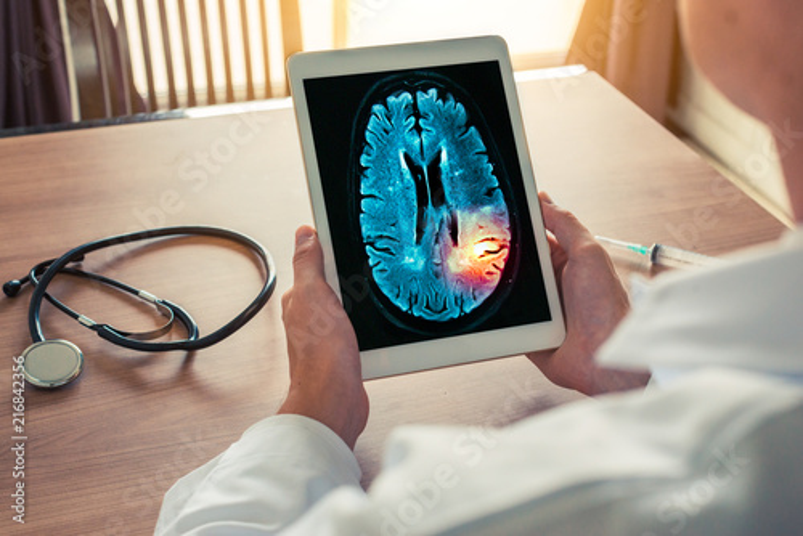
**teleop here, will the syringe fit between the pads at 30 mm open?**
yes

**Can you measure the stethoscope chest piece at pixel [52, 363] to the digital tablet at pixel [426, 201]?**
Measured in 3D, the distance from the stethoscope chest piece at pixel [52, 363] to the digital tablet at pixel [426, 201] is 300 mm.

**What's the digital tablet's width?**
The digital tablet is roughly 166 mm across.

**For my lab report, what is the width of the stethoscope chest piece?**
Side to side, the width of the stethoscope chest piece is about 44 mm.

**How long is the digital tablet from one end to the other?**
In real life, the digital tablet is about 243 mm long.

